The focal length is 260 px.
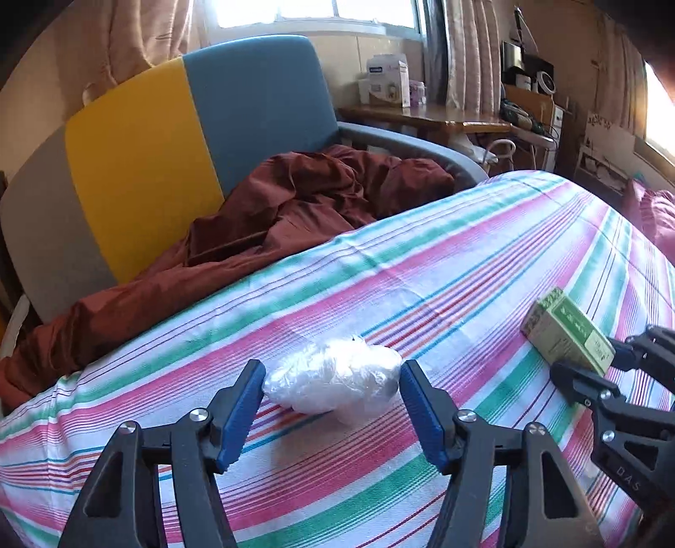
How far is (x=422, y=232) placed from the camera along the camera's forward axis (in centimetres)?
22.4

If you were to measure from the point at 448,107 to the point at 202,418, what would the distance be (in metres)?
1.407

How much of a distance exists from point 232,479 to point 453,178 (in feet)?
1.626

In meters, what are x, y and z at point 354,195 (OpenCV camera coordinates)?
(0.035, -0.151, 0.379)

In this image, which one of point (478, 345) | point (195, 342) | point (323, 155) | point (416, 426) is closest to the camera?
point (416, 426)

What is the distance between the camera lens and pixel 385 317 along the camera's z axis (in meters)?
0.164

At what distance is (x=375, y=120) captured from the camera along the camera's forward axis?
741mm

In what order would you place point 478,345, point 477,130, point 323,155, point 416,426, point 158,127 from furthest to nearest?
point 477,130 → point 158,127 → point 323,155 → point 478,345 → point 416,426

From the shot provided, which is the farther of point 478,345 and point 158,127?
point 158,127

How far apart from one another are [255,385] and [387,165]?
1.424 feet

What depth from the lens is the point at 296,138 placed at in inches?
23.76

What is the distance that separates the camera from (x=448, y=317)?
15.8 centimetres

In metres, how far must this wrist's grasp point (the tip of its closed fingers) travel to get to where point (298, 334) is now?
0.038

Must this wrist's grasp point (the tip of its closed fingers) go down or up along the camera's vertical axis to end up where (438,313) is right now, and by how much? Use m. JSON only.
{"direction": "up", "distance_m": 0.022}

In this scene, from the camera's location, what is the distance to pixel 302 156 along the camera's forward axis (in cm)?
34.8

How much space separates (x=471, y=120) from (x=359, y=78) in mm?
546

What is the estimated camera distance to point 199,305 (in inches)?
7.50

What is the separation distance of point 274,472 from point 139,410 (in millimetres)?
102

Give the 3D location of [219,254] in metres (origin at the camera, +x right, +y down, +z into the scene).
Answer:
(-0.127, -0.045, 0.272)

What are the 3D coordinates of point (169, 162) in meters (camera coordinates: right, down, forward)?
(-0.393, -0.319, 0.478)

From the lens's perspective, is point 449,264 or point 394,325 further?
point 449,264

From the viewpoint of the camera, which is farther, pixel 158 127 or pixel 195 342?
pixel 158 127

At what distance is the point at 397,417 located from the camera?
0.119 metres

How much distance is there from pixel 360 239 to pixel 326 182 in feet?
0.627

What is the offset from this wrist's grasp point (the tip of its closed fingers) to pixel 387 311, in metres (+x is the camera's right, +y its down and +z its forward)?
(0.037, -0.023, 0.036)

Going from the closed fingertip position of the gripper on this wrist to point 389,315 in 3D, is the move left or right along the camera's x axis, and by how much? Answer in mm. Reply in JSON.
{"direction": "right", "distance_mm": 38}

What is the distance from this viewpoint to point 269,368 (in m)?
0.145
